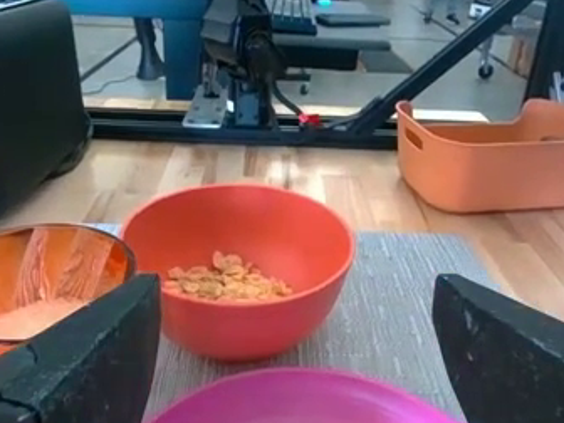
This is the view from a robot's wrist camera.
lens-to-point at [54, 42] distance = 53.6 cm
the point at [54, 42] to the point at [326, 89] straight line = 58.9 cm
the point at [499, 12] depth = 63.0 cm
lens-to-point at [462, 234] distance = 51.5 cm
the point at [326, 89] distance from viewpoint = 103.1 cm
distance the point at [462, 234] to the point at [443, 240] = 2.7 cm
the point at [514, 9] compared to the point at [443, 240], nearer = The point at [443, 240]
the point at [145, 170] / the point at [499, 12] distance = 44.1 cm
